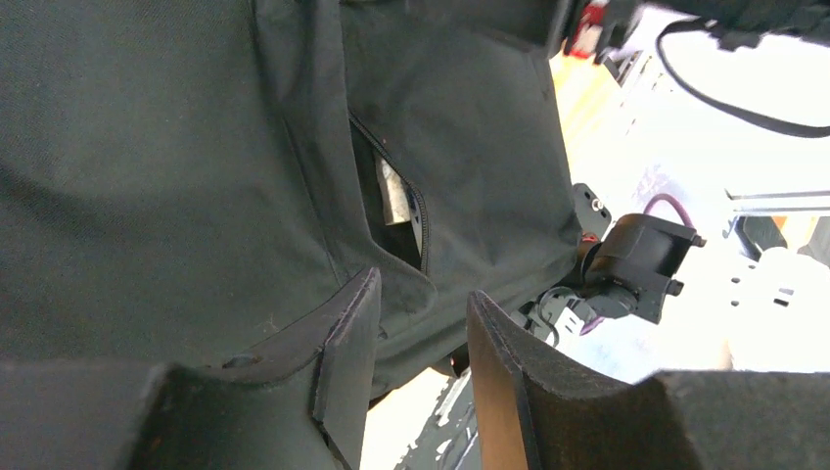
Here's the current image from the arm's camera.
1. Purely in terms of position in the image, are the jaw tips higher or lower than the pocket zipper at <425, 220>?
lower
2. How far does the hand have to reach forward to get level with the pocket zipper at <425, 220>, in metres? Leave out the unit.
0.095
